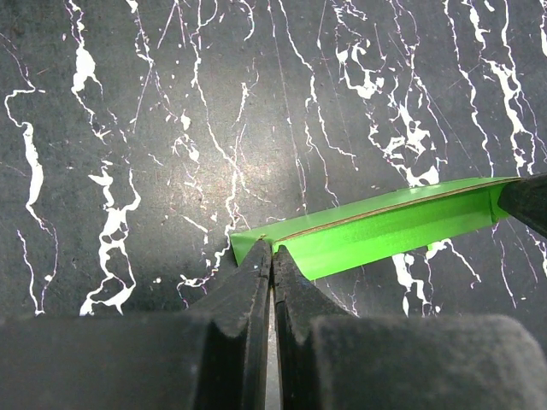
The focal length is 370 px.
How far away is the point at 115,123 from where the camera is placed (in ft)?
0.753

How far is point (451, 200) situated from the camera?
0.175m

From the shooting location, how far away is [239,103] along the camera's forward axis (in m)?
0.249

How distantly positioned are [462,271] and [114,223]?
0.819 feet

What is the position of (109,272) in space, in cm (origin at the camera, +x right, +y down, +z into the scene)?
(-9.8, 4.1, 22.1)

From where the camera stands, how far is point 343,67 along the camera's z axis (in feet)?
0.884

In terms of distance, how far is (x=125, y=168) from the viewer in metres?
0.228

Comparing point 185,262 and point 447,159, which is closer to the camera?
point 185,262

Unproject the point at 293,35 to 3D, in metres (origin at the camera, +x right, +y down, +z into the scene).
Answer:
(0.014, -0.120, 0.263)

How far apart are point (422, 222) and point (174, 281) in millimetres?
148

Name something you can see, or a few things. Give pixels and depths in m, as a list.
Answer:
- box (387, 225): 0.168 m

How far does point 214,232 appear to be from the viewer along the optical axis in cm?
23.7

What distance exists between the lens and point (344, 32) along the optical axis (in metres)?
0.272

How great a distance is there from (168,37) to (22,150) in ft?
0.373

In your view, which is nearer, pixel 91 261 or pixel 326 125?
pixel 91 261

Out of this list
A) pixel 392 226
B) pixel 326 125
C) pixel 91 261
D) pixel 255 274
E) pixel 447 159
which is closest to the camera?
pixel 255 274

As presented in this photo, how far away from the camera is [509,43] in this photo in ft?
1.012

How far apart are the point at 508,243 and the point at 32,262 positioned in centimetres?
33.5
